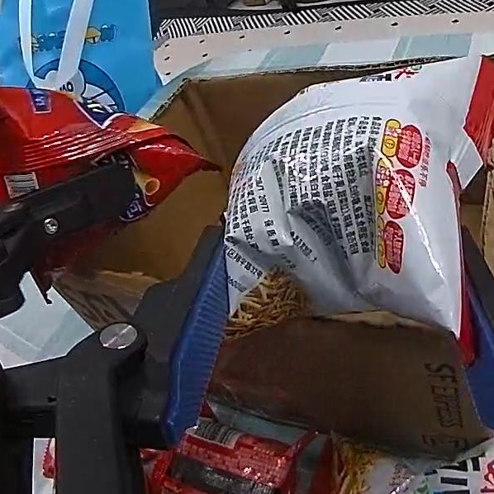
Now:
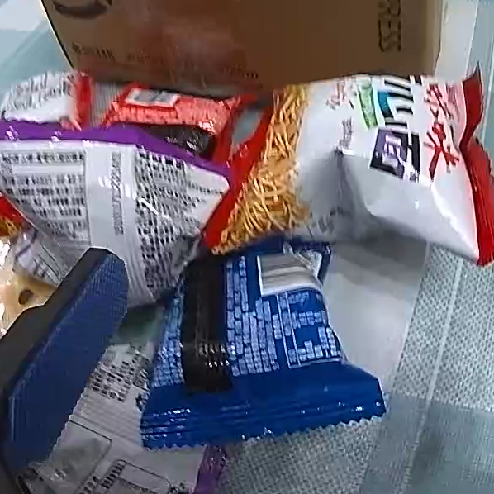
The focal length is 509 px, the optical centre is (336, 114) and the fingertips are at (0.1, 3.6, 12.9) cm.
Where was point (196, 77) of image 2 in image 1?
[254, 412]
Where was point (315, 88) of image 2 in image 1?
[373, 479]
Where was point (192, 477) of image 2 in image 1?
out of view
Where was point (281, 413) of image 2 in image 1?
out of view
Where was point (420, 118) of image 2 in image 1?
out of view
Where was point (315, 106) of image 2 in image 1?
out of view
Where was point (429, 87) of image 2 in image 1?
[487, 469]
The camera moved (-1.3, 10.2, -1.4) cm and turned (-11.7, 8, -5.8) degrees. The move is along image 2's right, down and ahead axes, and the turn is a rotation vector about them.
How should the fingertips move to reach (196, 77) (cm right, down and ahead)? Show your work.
Same point in image 1: (254, 412)
Lens distortion: too large to triangulate
Depth by eye ≈ 22.9 cm
Right of the camera ≈ -6.5 cm
Down from the camera ≈ -1.7 cm
Offset = (right, down, depth) − fingertips = (-6.5, -1.7, 22.9) − (0.1, 3.6, 12.9) = (-6.6, -5.3, 10.0) cm
If I closed now, would that point be between the fingertips? no
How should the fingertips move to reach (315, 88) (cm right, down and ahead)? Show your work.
Same point in image 1: (373, 479)
Lens distortion: too large to triangulate
Depth by eye ≈ 17.7 cm
Right of the camera = (x − centre x) × depth ÷ focal length = (315 − 336) × 17.7 ÷ 509 = -0.7 cm
Down from the camera = (y − centre y) × depth ÷ focal length = (88 − 114) × 17.7 ÷ 509 = -0.9 cm
Offset = (right, down, depth) − fingertips = (-0.7, -0.9, 17.7) − (0.1, 3.6, 12.9) = (-0.8, -4.5, 4.8) cm
If I closed now, would that point be between the fingertips? no
